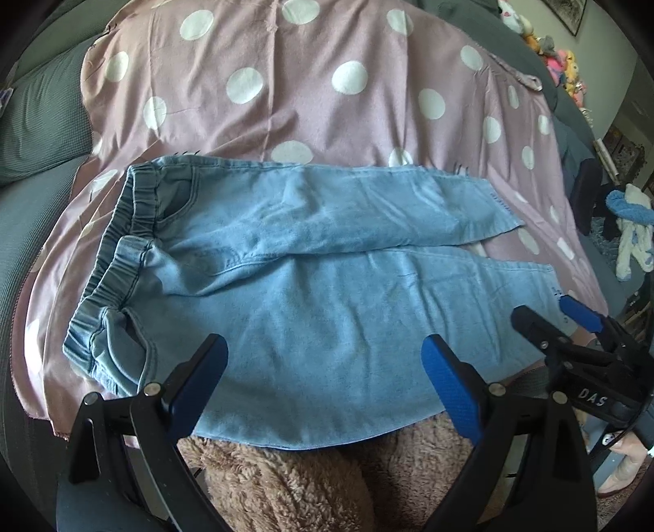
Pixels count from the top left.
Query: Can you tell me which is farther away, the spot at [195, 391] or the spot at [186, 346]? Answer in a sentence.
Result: Out of the spot at [195, 391] and the spot at [186, 346], the one further from the camera is the spot at [186, 346].
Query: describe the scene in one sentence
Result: A pair of light blue denim pants lies on a pink polka-dot cloth over a green couch, with black and blue grippers in front and plush toys in the background.
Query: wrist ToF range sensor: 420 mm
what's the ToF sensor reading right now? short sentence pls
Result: The ToF sensor reads 420 mm.
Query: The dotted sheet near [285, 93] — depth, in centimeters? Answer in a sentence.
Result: Seen from the camera, the dotted sheet near [285, 93] lies at a depth of 36.9 centimeters.
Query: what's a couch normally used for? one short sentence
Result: It's used for sitting or lounging on.
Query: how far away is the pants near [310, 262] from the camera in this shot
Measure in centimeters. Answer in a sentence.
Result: Along the camera's viewing axis, the pants near [310, 262] are 25.4 centimeters out.
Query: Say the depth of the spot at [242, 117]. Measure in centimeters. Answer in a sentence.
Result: The estimated depth of the spot at [242, 117] from the camera is 36.4 centimeters.
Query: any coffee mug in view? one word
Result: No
